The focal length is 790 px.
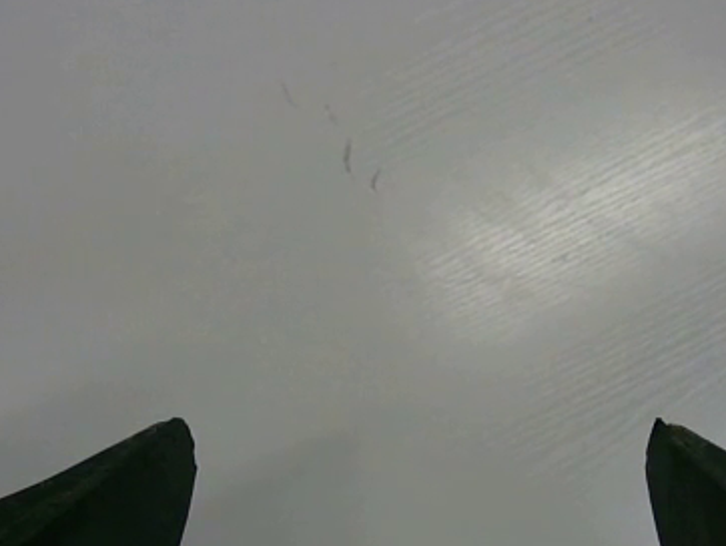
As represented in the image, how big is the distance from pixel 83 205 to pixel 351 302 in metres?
0.128

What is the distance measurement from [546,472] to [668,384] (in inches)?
3.04

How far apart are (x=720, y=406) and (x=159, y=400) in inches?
10.88

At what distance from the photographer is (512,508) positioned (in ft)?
1.221

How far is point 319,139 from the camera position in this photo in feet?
1.251

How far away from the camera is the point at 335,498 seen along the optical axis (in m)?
0.369

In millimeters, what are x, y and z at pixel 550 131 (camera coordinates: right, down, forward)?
(93, -69, 387)

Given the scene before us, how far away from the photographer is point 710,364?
38.2 centimetres

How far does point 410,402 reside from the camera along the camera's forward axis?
373 mm

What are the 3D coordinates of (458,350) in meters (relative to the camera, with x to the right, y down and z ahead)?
(0.046, 0.037, 0.375)

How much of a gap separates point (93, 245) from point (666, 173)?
10.94 inches

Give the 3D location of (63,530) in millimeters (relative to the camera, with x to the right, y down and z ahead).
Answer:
(-39, 33, 104)

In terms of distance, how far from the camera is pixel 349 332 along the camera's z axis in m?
0.374

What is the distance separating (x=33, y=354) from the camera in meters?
0.368

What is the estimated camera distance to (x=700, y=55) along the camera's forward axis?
39.3 cm

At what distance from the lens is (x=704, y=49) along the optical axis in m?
0.393

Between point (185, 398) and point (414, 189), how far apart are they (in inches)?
5.69

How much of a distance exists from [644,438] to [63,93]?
320 millimetres
